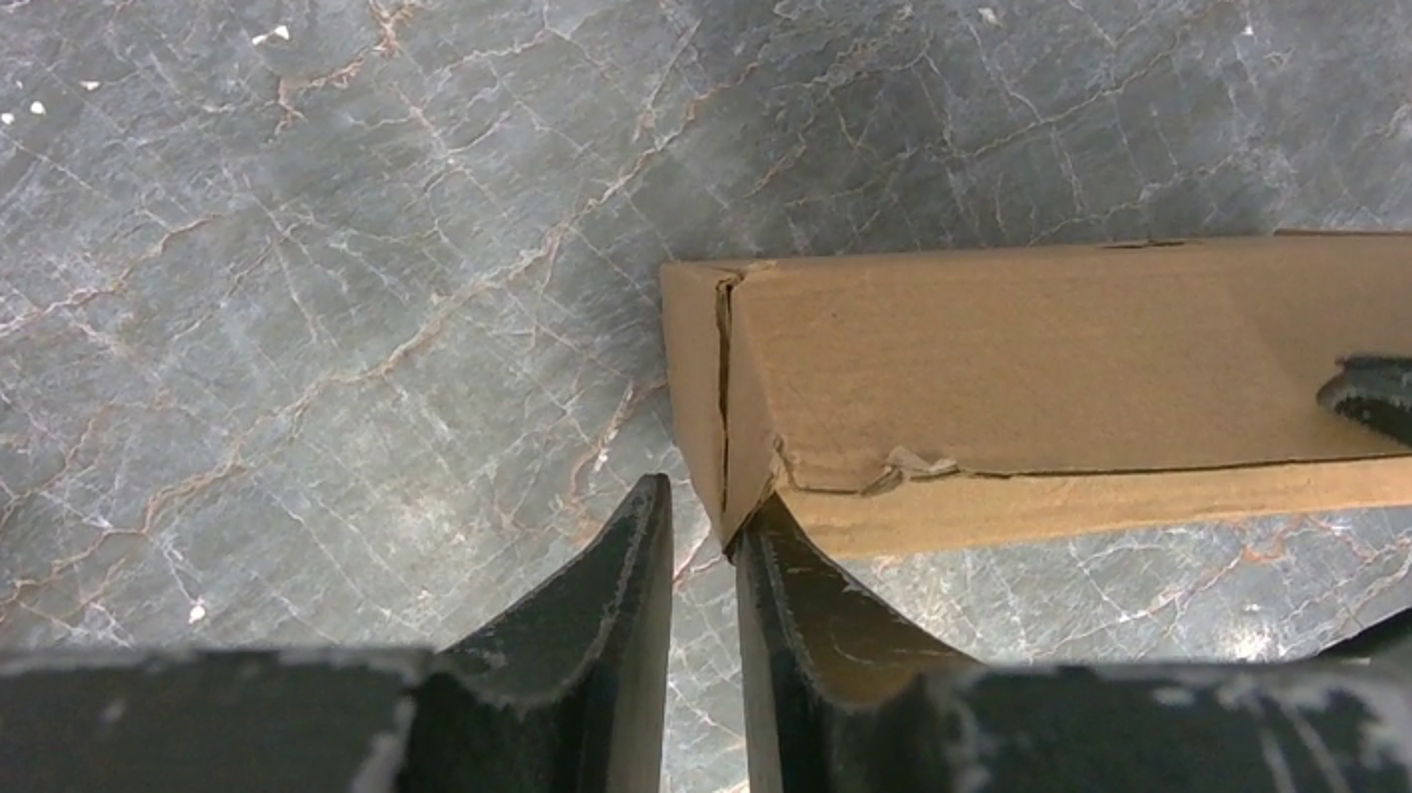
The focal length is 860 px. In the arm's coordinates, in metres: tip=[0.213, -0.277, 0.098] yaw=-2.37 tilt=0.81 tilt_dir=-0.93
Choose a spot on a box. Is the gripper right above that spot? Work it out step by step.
Box: pixel (983, 396)
Where the gripper would land: (662, 430)
Gap right in the picture ≈ 0.039 m
Gap up in the picture ≈ 0.020 m
Picture right, in the arm's axes = (cos(yaw), sin(yaw)) = (cos(-2.37), sin(-2.37)) = (-0.717, -0.697)
Picture up, in the arm's axes = (-sin(yaw), cos(yaw)) = (0.697, -0.717)
Move = gap right * picture right + gap up * picture up = 0.039 * (-0.717, -0.697) + 0.020 * (0.697, -0.717) = (-0.014, -0.042) m
Target = tip + move = (0.213, -0.277) + (-0.014, -0.042) = (0.199, -0.319) m
Length of the move = sqrt((-0.014)^2 + (-0.042)^2) = 0.044 m
Lined up (within 0.02 m)? 0.044 >= 0.02, so no
